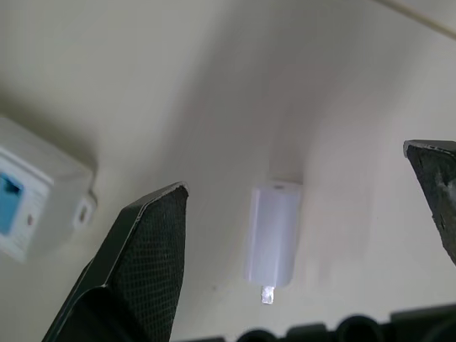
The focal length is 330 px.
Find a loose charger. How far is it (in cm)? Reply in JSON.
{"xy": [273, 234], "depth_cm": 16.5}
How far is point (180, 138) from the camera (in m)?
0.18
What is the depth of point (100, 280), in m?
0.06
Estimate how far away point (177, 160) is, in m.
0.18
